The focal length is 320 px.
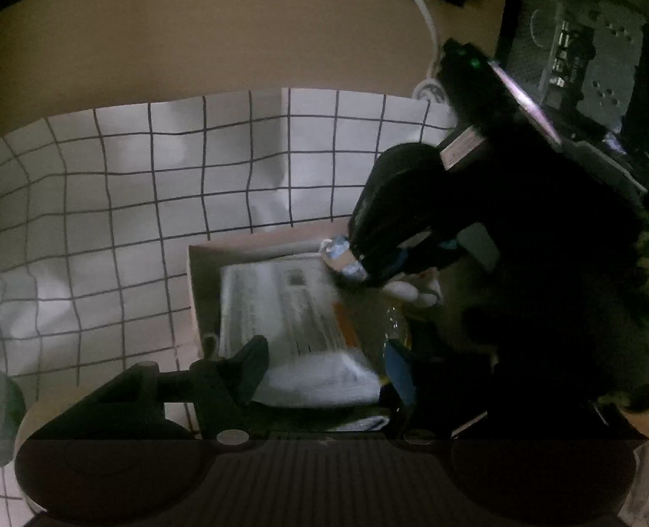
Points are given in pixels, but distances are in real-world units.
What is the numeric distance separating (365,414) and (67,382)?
0.239 meters

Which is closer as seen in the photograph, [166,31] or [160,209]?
[166,31]

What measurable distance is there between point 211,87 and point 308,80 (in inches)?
3.68

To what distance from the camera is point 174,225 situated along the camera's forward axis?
0.893ft

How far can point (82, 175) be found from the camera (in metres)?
0.215

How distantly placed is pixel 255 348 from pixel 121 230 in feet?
0.666

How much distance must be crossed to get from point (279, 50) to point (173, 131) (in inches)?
4.81

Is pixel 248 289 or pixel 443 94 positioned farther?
pixel 443 94

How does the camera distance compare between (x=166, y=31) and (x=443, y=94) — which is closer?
(x=166, y=31)

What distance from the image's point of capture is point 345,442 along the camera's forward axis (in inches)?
2.27

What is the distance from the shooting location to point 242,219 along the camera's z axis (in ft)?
1.032

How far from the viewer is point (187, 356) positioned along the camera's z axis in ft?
0.757

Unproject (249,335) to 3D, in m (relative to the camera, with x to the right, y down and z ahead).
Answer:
(-0.042, 0.040, 0.170)

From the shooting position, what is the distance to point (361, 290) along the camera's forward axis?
0.707ft

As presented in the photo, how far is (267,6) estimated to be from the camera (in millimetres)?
208

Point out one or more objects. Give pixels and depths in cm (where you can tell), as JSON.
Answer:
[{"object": "white cable", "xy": [433, 33]}, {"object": "white checked cloth", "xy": [133, 180], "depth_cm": 23.9}, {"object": "cardboard box", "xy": [197, 281], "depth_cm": 20.7}]

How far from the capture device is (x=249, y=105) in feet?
0.828

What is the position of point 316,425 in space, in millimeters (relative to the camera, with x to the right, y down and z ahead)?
(-4, 80, 142)
